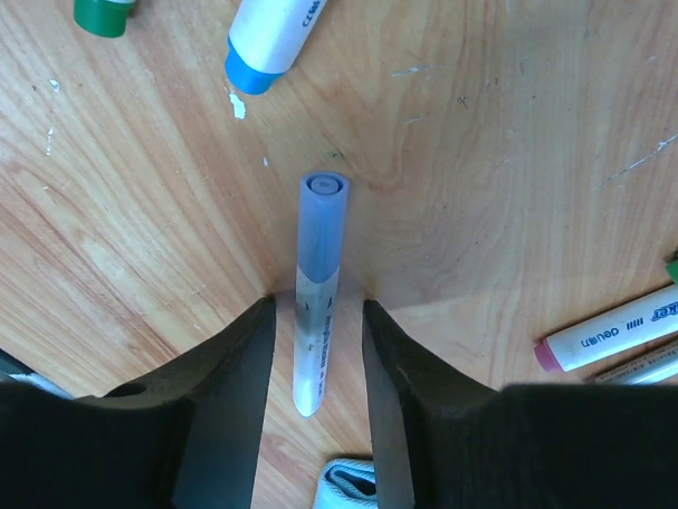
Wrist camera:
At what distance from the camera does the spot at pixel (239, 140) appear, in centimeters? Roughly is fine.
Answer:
10
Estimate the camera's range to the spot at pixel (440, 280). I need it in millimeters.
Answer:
141
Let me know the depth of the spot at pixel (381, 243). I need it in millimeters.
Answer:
129
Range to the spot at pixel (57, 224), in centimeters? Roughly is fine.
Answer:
13
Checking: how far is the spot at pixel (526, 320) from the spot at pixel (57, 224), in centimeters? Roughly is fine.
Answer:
16
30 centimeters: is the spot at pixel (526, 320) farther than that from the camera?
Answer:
no
